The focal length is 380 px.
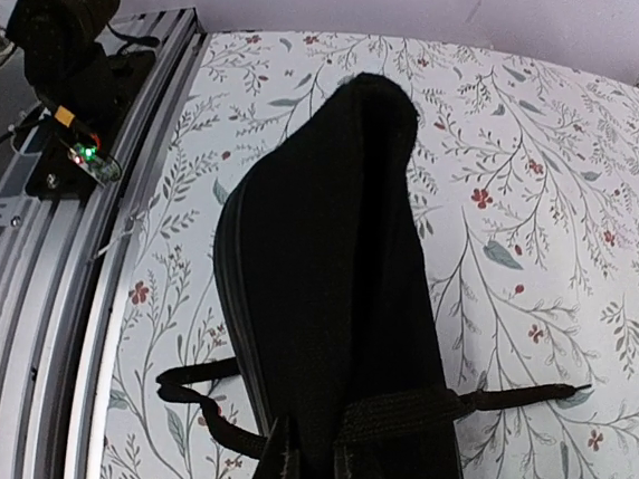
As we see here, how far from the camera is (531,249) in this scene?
0.816 ft

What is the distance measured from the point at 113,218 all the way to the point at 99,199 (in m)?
0.019

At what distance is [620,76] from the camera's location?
0.457m

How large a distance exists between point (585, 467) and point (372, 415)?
0.207 meters

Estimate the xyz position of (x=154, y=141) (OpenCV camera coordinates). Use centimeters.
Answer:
(-14.2, -8.5, 30.0)

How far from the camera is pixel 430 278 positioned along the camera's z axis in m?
0.236

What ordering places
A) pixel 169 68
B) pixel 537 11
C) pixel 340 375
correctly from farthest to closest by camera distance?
pixel 537 11, pixel 169 68, pixel 340 375

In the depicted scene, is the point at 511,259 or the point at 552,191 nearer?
the point at 511,259

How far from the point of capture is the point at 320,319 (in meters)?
0.081

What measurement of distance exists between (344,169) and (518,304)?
0.201 metres

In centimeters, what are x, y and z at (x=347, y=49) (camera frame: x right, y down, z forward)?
(3.1, -20.0, 36.7)

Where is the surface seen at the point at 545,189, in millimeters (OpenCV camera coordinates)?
(190, -42, 280)

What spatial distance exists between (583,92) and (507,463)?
1.387 ft

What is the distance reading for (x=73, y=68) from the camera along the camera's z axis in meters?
0.235

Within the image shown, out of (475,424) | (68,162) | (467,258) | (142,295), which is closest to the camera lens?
(475,424)

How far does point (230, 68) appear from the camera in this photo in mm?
344

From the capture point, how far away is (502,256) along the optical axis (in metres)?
0.245

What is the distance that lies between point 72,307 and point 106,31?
0.384 metres

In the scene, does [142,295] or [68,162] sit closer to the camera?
[142,295]

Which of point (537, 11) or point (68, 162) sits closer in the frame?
point (68, 162)

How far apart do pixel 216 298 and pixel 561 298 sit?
0.233 meters

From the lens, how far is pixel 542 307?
0.226 meters

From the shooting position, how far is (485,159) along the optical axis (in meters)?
0.292
